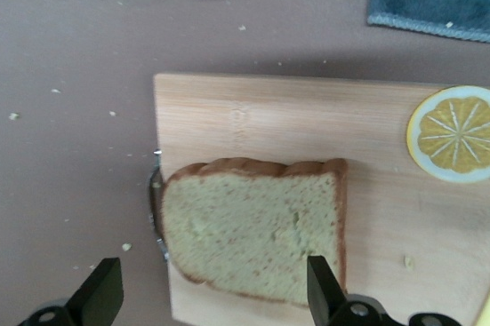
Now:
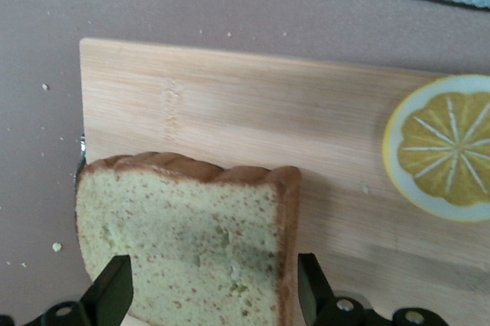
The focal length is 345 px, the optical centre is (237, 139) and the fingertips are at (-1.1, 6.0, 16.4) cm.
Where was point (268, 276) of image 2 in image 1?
[330, 239]
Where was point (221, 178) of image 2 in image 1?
[291, 172]
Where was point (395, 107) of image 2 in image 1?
[414, 110]
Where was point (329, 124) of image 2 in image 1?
[366, 126]
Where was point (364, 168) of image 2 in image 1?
[393, 154]
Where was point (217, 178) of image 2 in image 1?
[287, 173]
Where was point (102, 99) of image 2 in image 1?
[176, 120]
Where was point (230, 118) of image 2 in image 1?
[289, 127]
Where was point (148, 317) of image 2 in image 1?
[230, 288]
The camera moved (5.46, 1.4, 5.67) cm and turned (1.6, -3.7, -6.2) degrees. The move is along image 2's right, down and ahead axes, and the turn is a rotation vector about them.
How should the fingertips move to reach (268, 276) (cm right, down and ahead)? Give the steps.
Match in image 1: (330, 239)
Lens distortion: small
Without the rotation = (330, 239) rotated by (-1.6, 3.7, 6.2) degrees = (343, 263)
Parallax in x = 343 - 268 = 75 px
Pixels from centre = 343 - 237 = 106 px
Depth = (focal length · move right - pixels from centre · move ahead) / parallax = (345 · 5.46 - 106 · 5.67) / 75 = (1883.7 - 601.02) / 75 = 1282.68 / 75 = 17.1 cm
Right of the camera = (x - centre x) · depth / focal length = (268 - 237) · 17.1 / 345 = 1.5 cm
Down from the camera = (y - centre y) · depth / focal length = (276 - 139) · 17.1 / 345 = 6.8 cm
Offset = (right, down, depth) - fingertips = (1.5, 6.8, 17.1) - (-1.1, 6.0, 16.4) = (2.6, 0.8, 0.7) cm
Is that point where the fingertips would close? maybe
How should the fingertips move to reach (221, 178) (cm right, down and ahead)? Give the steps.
Match in image 1: (291, 172)
Lens distortion: small
Without the rotation = (291, 172) rotated by (-1.6, 3.7, 6.2) degrees = (310, 189)
Parallax in x = 310 - 221 = 89 px
Pixels from centre = 310 - 237 = 73 px
Depth = (focal length · move right - pixels from centre · move ahead) / parallax = (345 · 5.46 - 73 · 5.67) / 89 = (1883.7 - 413.91) / 89 = 1469.79 / 89 = 16.5 cm
Right of the camera = (x - centre x) · depth / focal length = (221 - 237) · 16.5 / 345 = -0.8 cm
Down from the camera = (y - centre y) · depth / focal length = (178 - 139) · 16.5 / 345 = 1.9 cm
Offset = (right, down, depth) - fingertips = (-0.8, 1.9, 16.5) - (-1.1, 6.0, 16.4) = (0.3, -4.1, 0.1) cm
Is that point where the fingertips would close? no
